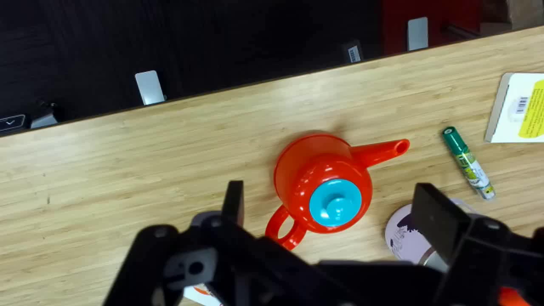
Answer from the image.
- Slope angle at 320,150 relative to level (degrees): 83
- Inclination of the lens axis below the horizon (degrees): 68
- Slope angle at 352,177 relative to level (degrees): 25
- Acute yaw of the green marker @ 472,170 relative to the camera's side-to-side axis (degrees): 50
